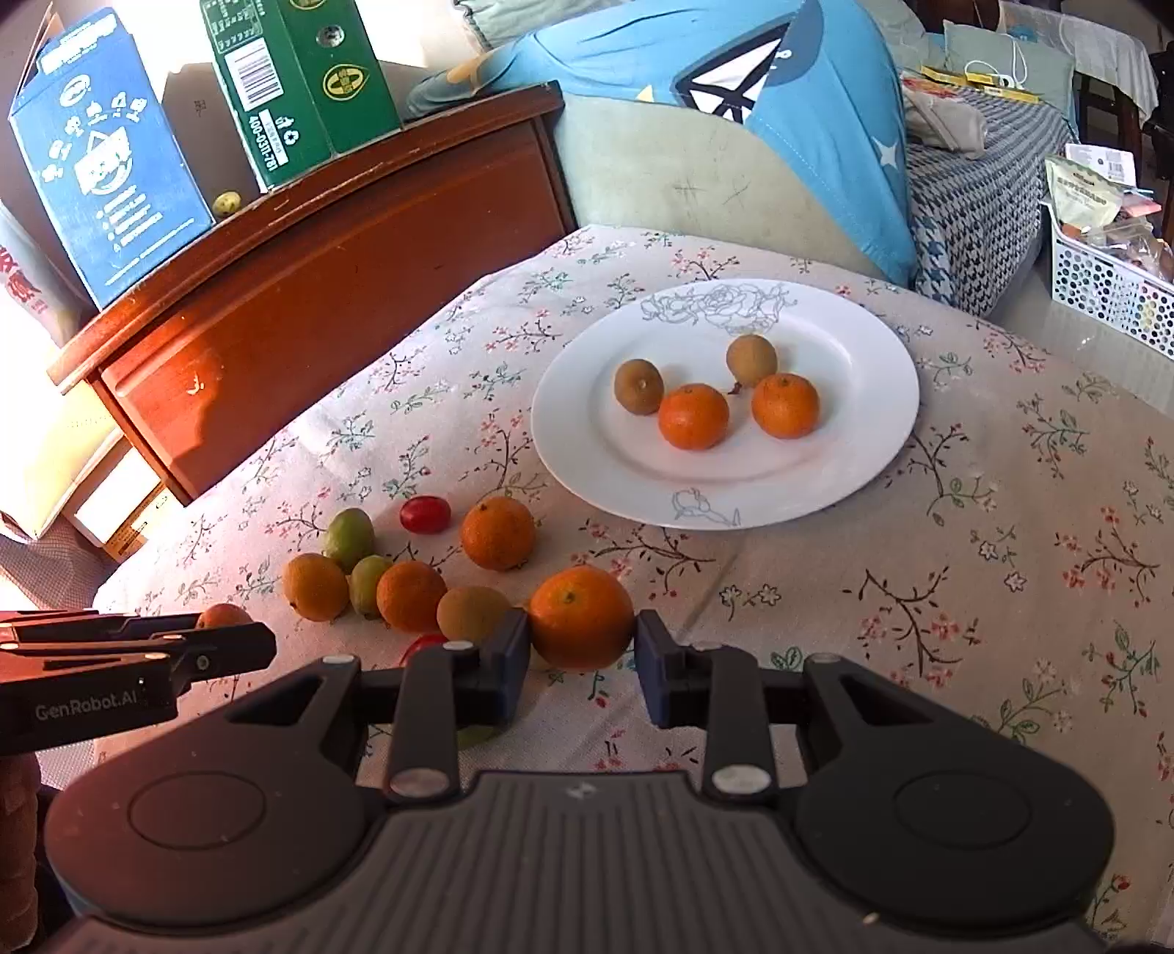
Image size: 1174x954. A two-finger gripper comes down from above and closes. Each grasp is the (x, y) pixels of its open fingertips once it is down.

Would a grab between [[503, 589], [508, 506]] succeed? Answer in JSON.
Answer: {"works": true}

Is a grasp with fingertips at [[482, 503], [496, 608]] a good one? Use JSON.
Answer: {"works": true}

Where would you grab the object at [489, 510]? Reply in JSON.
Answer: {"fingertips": [[492, 616], [514, 485]]}

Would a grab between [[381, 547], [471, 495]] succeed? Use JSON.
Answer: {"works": false, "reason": "blocked"}

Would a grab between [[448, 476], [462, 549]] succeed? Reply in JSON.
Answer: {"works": false, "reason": "slips"}

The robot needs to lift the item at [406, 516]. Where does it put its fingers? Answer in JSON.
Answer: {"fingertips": [[423, 486], [429, 561]]}

